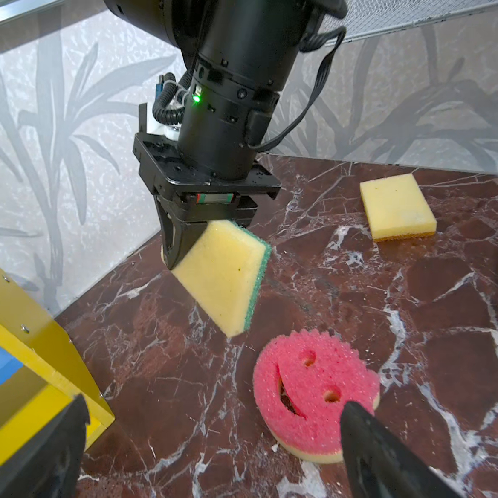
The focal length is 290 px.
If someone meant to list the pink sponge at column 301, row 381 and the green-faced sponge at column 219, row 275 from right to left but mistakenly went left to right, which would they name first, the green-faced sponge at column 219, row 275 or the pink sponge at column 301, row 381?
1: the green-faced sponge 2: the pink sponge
1: the green-faced sponge
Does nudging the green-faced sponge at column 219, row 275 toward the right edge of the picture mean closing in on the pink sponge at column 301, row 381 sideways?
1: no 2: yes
2: yes
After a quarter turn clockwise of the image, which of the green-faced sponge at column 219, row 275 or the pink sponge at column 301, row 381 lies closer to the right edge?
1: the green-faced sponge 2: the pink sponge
1: the green-faced sponge
